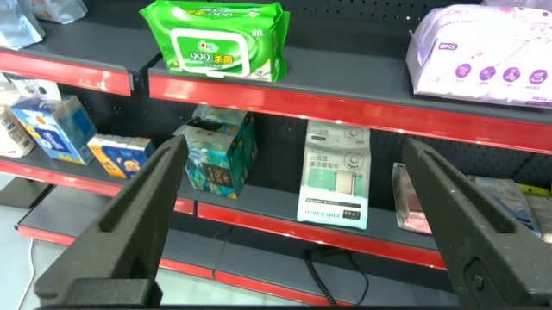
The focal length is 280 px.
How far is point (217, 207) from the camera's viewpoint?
72.4 cm

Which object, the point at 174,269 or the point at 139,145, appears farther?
the point at 174,269

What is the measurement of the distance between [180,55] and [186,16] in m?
0.059

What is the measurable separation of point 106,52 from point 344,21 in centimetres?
47.5

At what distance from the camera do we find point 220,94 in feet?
1.495

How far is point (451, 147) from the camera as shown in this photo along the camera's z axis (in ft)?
2.540

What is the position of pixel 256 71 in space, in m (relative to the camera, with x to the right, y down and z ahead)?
(-0.030, -0.138, 0.430)

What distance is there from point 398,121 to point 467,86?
0.332ft

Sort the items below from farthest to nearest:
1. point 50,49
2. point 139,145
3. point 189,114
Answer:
point 189,114 → point 139,145 → point 50,49

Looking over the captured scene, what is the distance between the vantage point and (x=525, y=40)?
35.5cm

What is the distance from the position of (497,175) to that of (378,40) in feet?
1.873

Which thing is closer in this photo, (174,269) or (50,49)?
(50,49)

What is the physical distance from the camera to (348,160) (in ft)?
2.368

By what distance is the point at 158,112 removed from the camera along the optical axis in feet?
2.855

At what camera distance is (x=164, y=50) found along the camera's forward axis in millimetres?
423

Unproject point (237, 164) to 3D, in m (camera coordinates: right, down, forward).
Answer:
(-0.095, 0.010, 0.701)

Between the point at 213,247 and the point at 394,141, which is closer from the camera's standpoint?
the point at 394,141

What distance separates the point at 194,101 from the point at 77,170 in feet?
1.774

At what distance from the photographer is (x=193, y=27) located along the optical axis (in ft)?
1.280

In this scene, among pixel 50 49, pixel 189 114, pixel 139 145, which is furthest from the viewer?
pixel 189 114

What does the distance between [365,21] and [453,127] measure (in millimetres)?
324

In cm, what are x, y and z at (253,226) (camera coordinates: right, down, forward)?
(-5.8, 16.6, 71.9)

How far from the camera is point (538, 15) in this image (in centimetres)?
35.3
